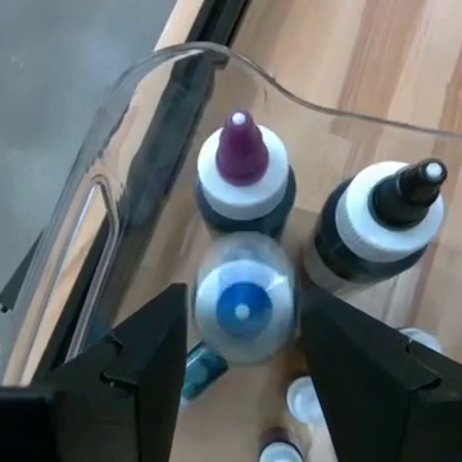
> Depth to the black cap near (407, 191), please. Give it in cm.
The depth is 10.2 cm.
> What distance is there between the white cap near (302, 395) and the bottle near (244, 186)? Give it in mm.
Roughly 90 mm in a straight line.
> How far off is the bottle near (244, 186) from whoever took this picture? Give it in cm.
About 11.6 cm from the camera.
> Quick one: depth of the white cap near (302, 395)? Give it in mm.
I'd say 158 mm.
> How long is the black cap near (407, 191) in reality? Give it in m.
I'd guess 0.021 m.
